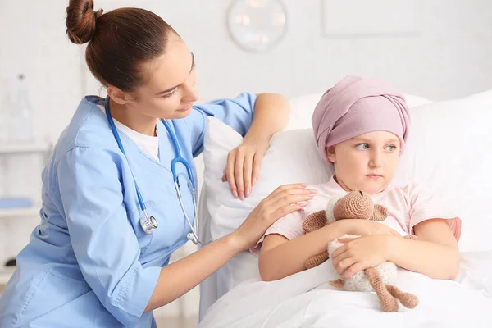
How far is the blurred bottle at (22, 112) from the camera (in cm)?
308.8
